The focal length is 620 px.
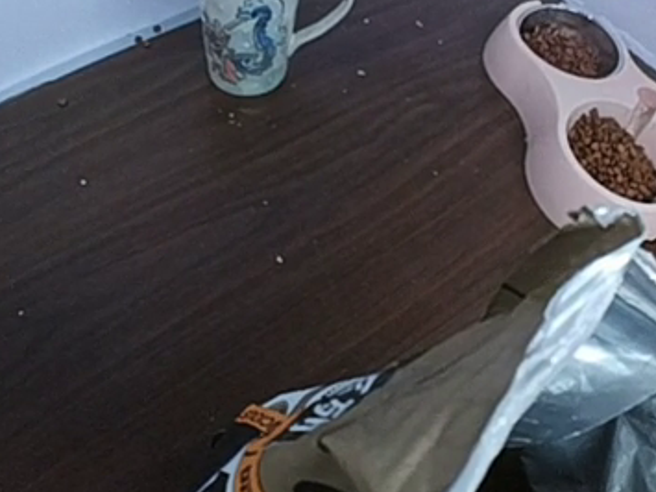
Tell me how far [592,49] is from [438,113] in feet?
0.664

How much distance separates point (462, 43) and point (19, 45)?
1.497 feet

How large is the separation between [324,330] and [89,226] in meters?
0.201

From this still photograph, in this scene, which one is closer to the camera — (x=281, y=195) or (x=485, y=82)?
(x=281, y=195)

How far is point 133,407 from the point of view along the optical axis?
1.294 feet

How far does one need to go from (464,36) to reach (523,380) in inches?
25.12

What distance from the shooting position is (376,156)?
0.532m

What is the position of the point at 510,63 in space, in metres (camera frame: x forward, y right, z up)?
(0.578, 0.179, 0.181)

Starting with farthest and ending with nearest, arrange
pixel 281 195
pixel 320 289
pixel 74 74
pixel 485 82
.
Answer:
1. pixel 485 82
2. pixel 74 74
3. pixel 281 195
4. pixel 320 289

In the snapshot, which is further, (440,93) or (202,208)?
(440,93)

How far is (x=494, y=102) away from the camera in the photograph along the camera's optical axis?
586mm

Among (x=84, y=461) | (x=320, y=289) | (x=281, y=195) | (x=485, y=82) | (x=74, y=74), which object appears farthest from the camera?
(x=485, y=82)

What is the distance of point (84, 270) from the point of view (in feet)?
1.462

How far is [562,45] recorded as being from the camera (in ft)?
1.936

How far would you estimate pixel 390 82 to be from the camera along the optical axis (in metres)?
0.587

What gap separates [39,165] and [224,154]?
16.3cm

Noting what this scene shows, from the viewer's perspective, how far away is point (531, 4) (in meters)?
0.606

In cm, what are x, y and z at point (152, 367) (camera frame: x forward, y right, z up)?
(41.1, -12.1, -8.3)

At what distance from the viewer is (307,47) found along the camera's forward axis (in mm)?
603

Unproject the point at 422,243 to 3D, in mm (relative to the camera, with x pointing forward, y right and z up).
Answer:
(487, 74, 2)

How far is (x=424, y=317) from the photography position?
0.451 meters

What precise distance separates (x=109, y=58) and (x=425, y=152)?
32.3 centimetres

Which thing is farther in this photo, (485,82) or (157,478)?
(485,82)
